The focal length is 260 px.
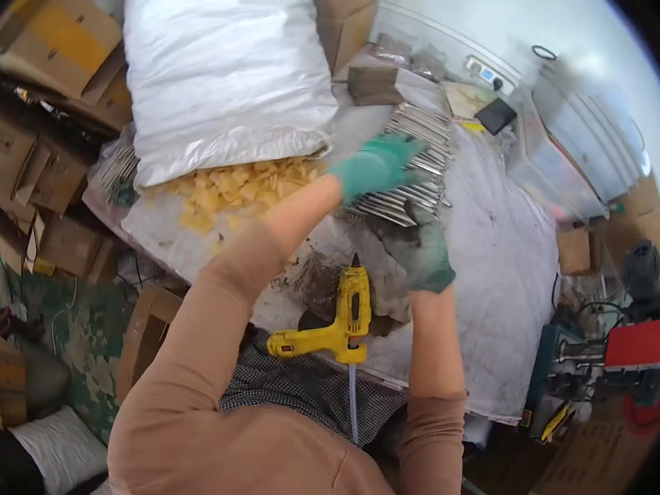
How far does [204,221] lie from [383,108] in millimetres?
495

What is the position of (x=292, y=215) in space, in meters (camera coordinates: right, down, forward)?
(-0.043, -0.037, 0.292)

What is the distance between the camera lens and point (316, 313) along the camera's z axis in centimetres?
40.4

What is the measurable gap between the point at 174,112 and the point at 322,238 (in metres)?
0.37

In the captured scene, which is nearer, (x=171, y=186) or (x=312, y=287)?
(x=312, y=287)

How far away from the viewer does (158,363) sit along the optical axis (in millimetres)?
168

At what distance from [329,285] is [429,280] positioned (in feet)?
0.53

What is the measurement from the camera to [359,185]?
0.31 metres

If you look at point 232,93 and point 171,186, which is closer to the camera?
point 232,93

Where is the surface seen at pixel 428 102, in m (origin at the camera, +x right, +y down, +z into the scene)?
(0.282, -0.405, 0.596)

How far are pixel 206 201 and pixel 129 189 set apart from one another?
0.20 metres

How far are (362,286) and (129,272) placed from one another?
830mm

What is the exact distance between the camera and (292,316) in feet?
1.39

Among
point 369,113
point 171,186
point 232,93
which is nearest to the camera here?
point 232,93

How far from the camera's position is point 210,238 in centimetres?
43.8

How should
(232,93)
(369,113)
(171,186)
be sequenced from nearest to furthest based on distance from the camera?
(232,93), (171,186), (369,113)

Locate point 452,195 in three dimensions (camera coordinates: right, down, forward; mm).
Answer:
(278, -118, 523)

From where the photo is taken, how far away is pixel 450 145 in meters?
0.57

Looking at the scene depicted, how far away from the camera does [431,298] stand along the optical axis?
0.30 meters

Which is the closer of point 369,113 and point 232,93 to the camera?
point 232,93

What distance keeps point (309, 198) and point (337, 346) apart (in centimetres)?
22.8

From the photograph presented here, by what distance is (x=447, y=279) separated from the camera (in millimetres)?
294

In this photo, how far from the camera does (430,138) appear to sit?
1.740ft
